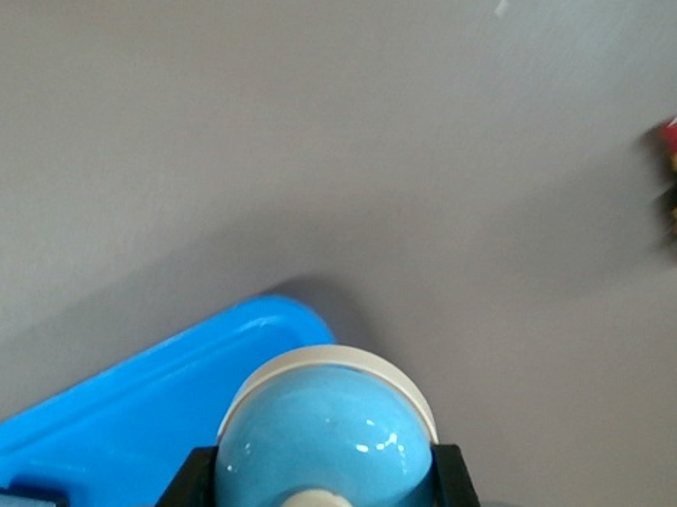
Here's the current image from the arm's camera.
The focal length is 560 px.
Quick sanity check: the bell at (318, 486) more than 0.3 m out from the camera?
no
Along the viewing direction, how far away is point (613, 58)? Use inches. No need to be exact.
11 in
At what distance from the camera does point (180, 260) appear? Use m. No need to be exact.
0.34 m
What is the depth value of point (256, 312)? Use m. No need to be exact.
0.30 m
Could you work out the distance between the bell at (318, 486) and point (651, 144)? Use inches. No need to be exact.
11 in
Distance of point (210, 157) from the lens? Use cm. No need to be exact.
32 cm
